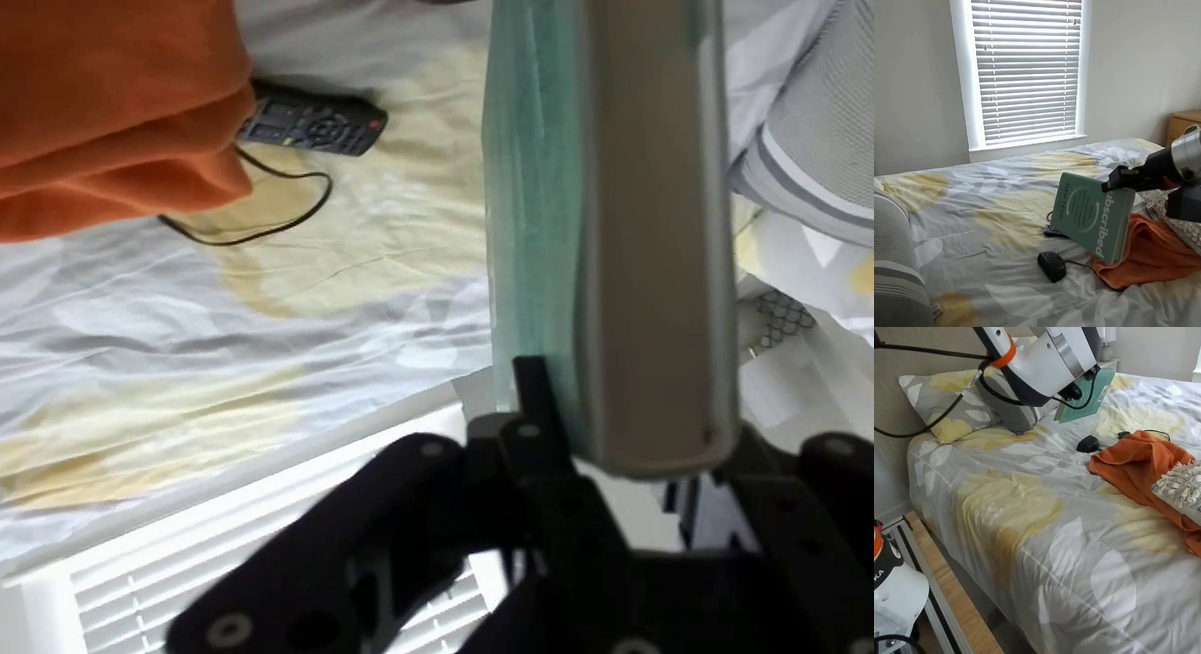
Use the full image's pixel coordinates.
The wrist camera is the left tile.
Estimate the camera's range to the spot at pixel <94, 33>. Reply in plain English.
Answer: The spot at pixel <94, 33> is at a depth of 11.4 inches.
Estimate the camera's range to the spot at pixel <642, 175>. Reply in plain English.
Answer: The spot at pixel <642, 175> is at a depth of 4.1 inches.
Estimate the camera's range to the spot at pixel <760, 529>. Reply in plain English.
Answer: The spot at pixel <760, 529> is at a depth of 3.5 inches.
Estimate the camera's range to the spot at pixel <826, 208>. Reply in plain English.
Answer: The spot at pixel <826, 208> is at a depth of 29.5 inches.
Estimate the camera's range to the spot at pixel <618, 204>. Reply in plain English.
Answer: The spot at pixel <618, 204> is at a depth of 4.2 inches.
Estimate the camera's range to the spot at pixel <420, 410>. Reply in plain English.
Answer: The spot at pixel <420, 410> is at a depth of 47.5 inches.
